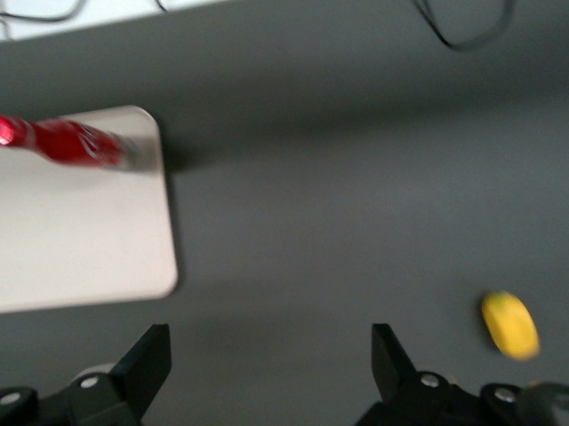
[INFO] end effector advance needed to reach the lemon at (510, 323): 25.7 cm
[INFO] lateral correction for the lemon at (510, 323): right
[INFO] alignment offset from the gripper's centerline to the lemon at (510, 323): 28.6 cm to the right, 11.8 cm down
